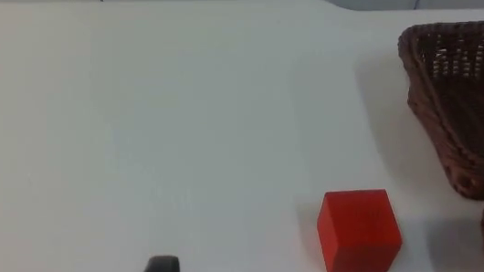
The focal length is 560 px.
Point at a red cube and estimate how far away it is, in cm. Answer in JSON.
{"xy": [360, 236], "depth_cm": 41.8}
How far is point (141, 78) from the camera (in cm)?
60.4
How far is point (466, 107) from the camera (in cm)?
55.1
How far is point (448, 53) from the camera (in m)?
0.555
